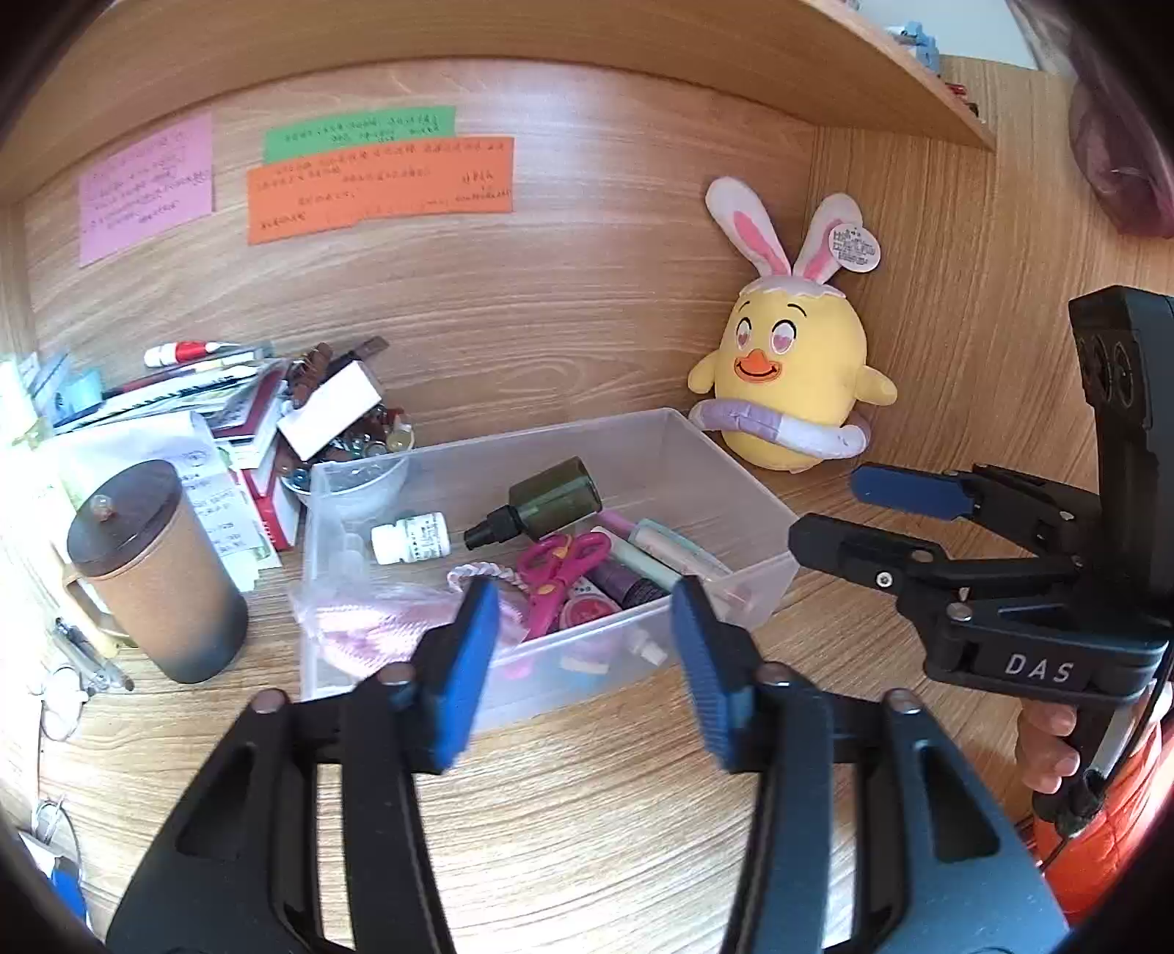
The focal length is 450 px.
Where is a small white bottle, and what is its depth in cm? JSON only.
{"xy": [413, 538], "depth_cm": 27.1}
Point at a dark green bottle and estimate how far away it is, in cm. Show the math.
Pixel: (548, 501)
Edge pixels: (464, 539), (592, 481)
Apparent size = √((592 − 464)² + (539 − 481)²) = 141 px
True size ≈ 9.4 cm
Depth = focal length × true size ÷ apparent size = 450 × 9.4 ÷ 141 = 30.0 cm
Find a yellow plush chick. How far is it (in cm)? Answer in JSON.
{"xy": [789, 372], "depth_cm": 33.8}
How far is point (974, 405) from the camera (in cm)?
27.7
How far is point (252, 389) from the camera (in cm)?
23.8
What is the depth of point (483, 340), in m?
0.362
